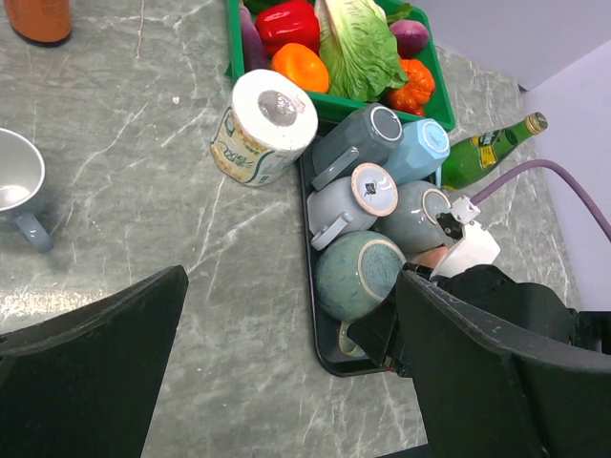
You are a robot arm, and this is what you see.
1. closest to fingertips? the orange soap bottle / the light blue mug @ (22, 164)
The closer one is the light blue mug.
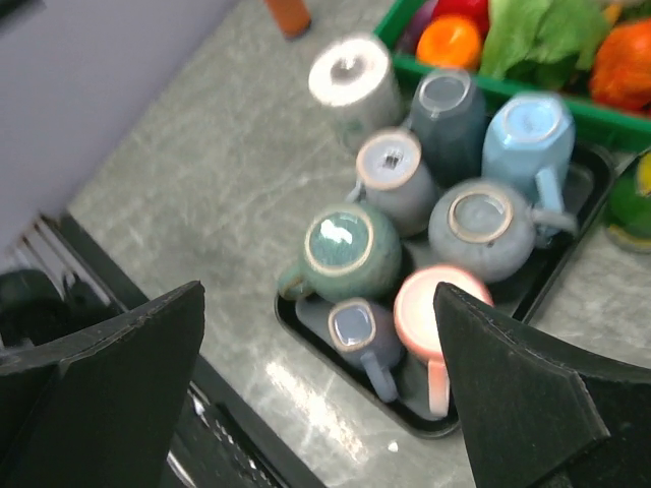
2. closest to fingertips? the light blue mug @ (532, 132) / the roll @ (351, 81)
The closer one is the light blue mug.
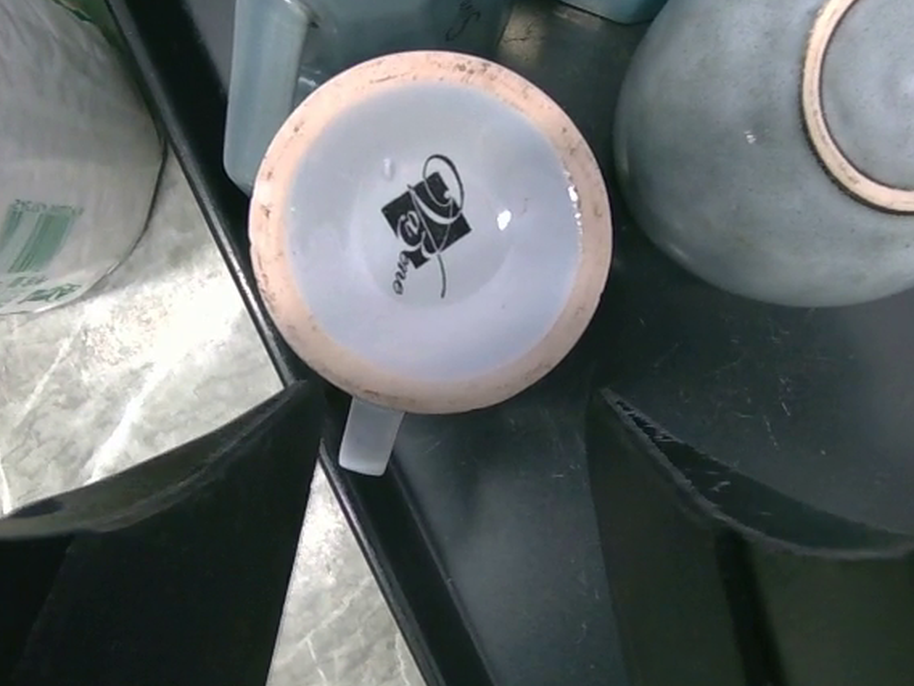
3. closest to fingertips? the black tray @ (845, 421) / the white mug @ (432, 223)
The closer one is the white mug.
